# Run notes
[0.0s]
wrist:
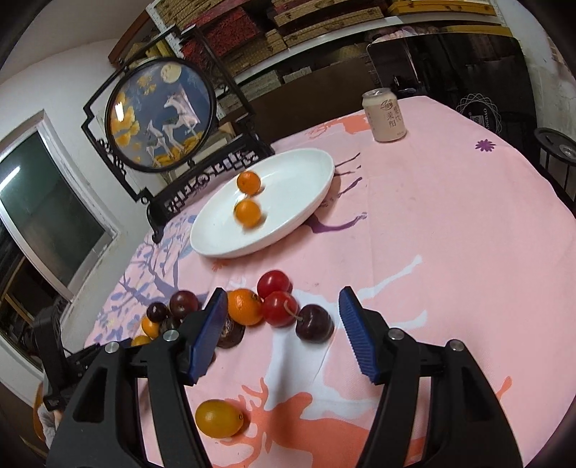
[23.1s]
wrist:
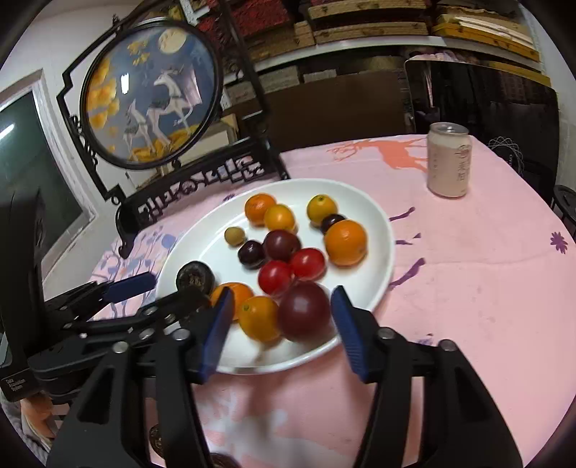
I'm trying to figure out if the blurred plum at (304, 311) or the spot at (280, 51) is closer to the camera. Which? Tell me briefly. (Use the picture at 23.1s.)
Closer: the blurred plum at (304, 311)

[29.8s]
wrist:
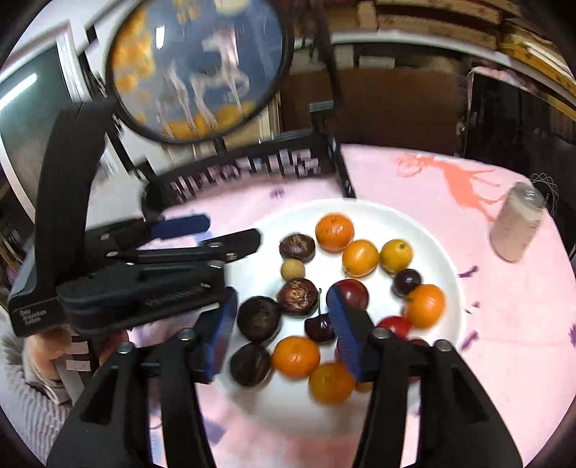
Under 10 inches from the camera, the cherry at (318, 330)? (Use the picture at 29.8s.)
yes

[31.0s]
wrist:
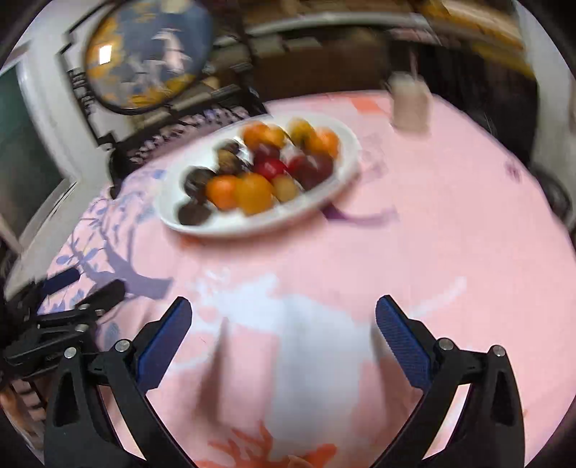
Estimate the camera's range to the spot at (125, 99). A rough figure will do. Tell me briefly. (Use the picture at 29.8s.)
About 10 inches from the camera.

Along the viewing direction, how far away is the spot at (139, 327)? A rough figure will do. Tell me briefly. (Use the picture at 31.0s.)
6 inches, roughly.

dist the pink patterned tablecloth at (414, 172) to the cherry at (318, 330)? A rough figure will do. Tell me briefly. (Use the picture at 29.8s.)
Approximately 13 inches.

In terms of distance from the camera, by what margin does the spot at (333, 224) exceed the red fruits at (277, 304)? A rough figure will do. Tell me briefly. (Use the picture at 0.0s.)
It's 3 inches deeper.

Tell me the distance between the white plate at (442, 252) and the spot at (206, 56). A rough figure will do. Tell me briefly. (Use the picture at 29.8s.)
15 inches or so.

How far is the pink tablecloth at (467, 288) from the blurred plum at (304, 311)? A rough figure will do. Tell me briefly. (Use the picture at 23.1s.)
Close to 6 inches.

